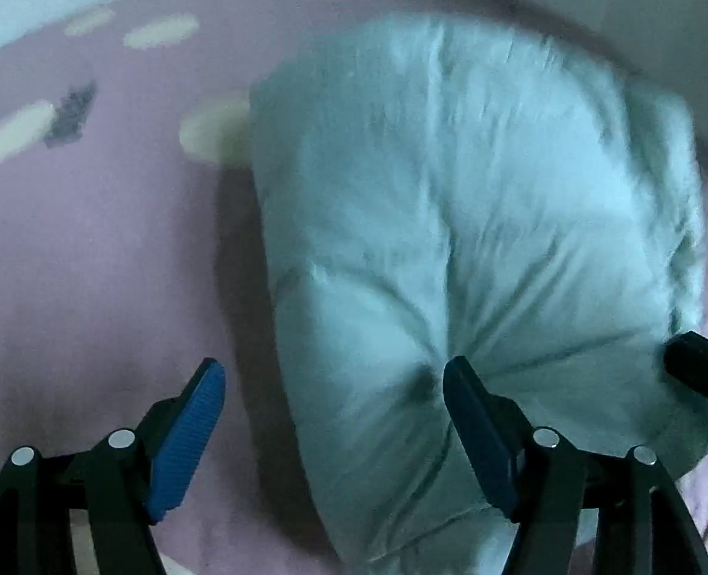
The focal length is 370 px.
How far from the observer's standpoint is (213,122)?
0.256 meters

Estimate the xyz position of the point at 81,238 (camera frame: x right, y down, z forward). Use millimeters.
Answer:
(-177, -32, 192)

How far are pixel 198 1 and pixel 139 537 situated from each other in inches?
24.37

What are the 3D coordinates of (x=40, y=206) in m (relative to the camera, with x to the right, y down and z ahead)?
(-0.235, -0.060, 0.199)

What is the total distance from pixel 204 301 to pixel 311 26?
14.08 inches

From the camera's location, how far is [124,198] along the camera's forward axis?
21.3 centimetres

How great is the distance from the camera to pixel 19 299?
164mm

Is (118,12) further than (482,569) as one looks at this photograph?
Yes

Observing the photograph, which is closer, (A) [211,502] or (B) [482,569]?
(B) [482,569]

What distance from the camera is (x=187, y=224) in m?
0.210

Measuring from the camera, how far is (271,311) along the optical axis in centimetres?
18.9

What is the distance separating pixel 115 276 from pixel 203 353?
0.075 m

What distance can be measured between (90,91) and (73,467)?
386 millimetres

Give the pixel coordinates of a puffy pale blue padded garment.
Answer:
[462, 255]

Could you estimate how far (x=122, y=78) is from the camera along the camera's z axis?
0.932 ft

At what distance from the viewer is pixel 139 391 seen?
15.7cm

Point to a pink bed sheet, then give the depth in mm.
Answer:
(63, 242), 189 mm

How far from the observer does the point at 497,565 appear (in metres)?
0.085
